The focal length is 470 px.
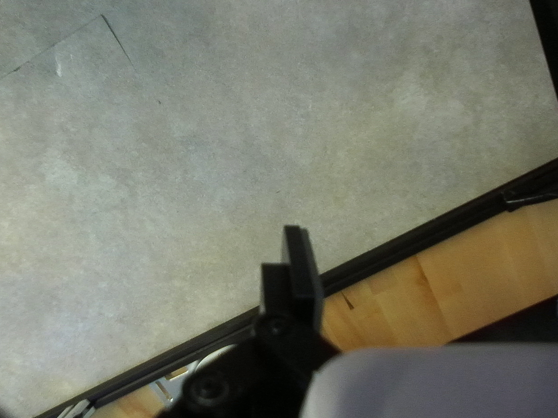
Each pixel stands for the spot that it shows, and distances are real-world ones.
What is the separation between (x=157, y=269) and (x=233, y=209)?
96 mm

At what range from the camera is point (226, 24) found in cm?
37.6

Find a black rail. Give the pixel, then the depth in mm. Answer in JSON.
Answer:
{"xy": [429, 234], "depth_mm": 467}

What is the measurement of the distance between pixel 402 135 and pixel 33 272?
36.4cm

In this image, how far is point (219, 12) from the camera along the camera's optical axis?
0.372 metres

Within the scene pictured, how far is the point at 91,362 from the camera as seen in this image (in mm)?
478

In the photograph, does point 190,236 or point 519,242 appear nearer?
point 190,236

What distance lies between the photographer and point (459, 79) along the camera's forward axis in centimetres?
42.2

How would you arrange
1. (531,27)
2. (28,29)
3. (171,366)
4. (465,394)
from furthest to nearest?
(171,366)
(531,27)
(28,29)
(465,394)

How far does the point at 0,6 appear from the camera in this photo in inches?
13.59

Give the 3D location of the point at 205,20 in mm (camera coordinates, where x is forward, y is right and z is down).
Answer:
(372, -58, -149)

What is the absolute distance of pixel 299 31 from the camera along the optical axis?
1.269 feet

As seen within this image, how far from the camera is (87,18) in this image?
358mm

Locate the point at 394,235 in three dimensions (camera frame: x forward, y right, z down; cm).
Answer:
(47.0, 10.9, 2.5)

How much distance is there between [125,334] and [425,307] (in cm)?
31.2

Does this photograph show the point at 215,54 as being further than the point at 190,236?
No

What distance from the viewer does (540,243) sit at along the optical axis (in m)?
0.501

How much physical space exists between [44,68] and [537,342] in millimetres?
528
